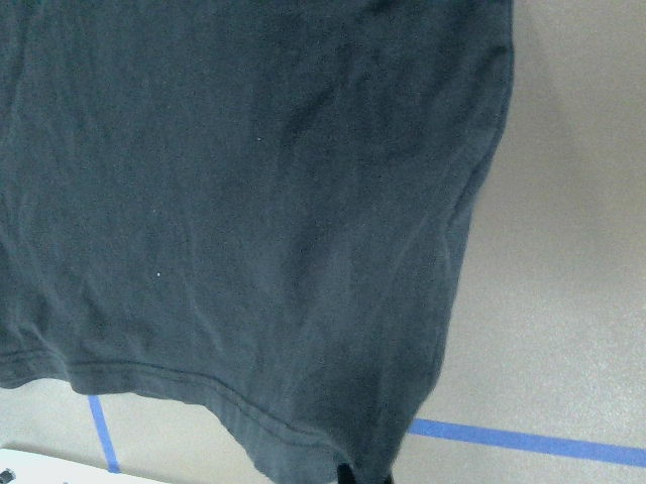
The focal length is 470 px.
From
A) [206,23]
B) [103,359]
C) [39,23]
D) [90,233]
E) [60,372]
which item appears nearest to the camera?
[206,23]

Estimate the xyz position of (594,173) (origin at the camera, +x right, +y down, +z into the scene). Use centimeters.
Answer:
(10.5, -2.6, 18.2)

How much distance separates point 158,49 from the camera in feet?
0.731

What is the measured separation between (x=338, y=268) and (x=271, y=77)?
0.308ft

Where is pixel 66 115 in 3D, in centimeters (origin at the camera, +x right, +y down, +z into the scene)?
(-14.0, -6.8, 25.2)

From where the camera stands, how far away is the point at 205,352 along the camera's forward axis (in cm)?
27.2

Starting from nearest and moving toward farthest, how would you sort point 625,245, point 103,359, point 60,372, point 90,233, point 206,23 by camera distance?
point 625,245 → point 206,23 → point 90,233 → point 103,359 → point 60,372

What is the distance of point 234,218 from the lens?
0.777ft

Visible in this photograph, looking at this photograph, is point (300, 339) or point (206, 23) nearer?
point (206, 23)

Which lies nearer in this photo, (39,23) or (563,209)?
(563,209)

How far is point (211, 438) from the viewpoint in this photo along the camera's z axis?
29.9 centimetres

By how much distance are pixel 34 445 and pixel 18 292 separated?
141mm

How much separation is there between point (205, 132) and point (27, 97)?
0.113m

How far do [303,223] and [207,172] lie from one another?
0.056 meters

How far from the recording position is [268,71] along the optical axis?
208 millimetres

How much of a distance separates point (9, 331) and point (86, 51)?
8.03 inches

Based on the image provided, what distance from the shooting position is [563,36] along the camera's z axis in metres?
0.171

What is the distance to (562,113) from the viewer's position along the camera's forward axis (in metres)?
0.179

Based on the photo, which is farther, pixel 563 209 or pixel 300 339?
pixel 300 339

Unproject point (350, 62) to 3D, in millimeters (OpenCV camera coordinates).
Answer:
(11, -75, 196)

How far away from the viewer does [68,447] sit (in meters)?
0.352

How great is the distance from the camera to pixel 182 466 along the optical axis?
0.316 metres

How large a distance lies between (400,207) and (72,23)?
7.41 inches
